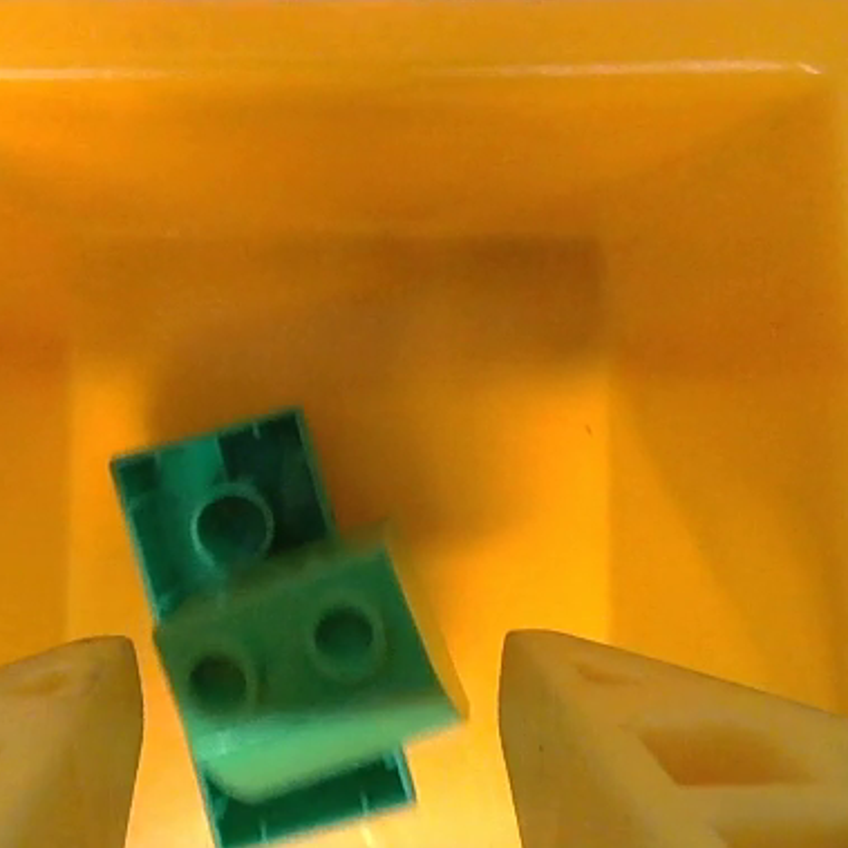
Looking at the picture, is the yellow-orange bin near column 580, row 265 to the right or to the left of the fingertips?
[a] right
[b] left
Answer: [a]
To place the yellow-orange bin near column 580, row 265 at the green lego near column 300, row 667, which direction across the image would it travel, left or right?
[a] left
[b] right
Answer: [a]
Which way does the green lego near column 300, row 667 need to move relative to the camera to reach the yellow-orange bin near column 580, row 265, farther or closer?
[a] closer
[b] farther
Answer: [b]
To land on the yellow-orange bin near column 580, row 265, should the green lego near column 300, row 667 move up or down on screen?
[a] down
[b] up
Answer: [b]
